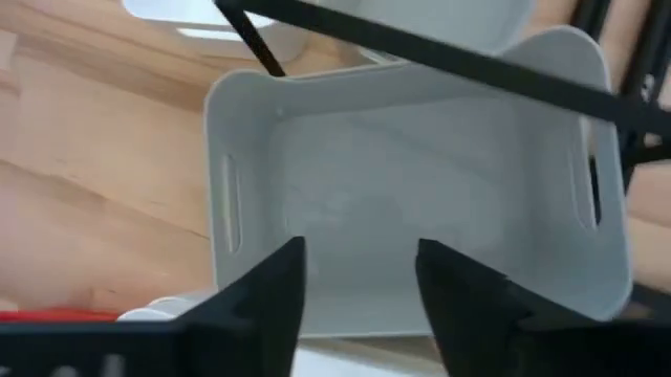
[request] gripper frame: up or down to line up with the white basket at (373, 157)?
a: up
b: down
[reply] b: down
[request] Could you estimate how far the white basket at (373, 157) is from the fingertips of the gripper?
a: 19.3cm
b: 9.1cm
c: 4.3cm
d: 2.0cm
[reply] a: 19.3cm
